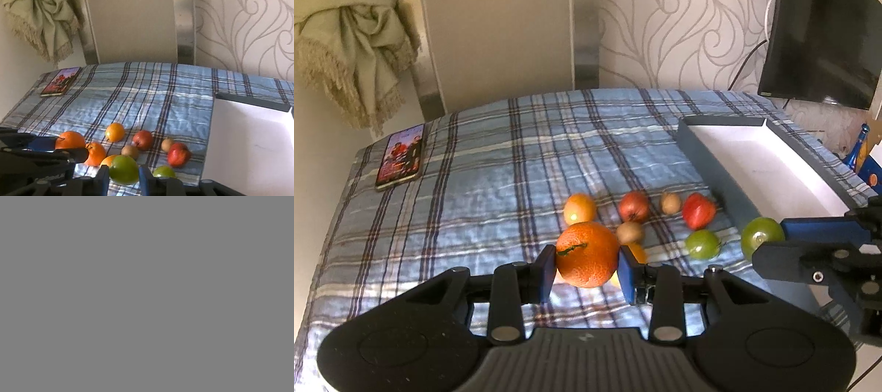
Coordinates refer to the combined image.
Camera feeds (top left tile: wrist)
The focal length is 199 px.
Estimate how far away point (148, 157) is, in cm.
29.9
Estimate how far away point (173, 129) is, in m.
0.341
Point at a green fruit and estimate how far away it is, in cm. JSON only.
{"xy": [123, 173], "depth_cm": 14.4}
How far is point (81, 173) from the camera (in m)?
0.295
